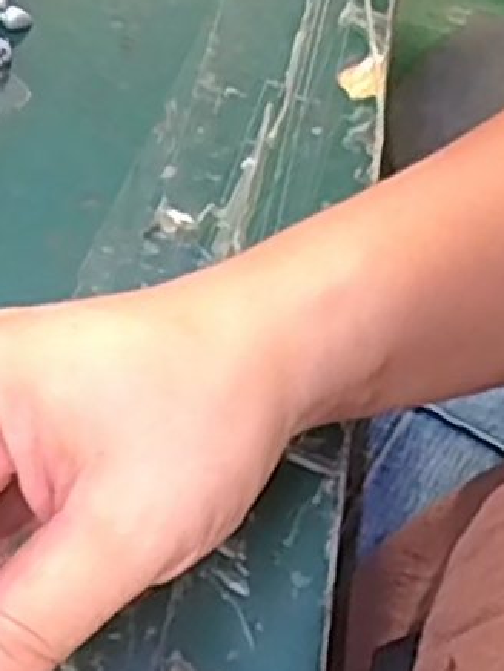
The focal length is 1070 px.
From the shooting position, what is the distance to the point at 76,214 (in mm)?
323

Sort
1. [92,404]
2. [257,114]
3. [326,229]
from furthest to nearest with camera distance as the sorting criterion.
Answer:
[257,114] > [326,229] > [92,404]

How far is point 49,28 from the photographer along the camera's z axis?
13.69 inches

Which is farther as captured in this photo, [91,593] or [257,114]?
[257,114]

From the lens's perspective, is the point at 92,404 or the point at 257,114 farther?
the point at 257,114

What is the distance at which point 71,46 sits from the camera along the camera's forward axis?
0.35 meters

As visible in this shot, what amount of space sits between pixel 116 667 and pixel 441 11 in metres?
1.12

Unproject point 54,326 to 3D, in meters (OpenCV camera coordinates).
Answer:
(-0.039, -0.002, 0.212)

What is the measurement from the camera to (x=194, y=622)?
284 millimetres

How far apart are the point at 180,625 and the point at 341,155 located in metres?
0.15

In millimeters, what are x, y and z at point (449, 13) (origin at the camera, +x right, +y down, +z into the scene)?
(237, -387, 1260)

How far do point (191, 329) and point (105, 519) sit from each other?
0.135 ft

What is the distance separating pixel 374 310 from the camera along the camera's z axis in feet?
0.79

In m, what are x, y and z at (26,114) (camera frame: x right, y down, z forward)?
(-0.072, -0.071, 0.335)

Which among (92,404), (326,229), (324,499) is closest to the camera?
(92,404)

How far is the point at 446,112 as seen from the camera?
3.952 feet

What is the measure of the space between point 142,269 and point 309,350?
0.10 meters

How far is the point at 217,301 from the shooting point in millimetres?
227

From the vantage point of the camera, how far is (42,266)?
316 millimetres

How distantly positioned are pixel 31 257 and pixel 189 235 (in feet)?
0.16

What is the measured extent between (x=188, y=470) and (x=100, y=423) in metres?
0.02

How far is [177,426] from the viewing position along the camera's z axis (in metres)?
0.21

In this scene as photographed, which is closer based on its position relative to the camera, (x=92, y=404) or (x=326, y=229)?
(x=92, y=404)
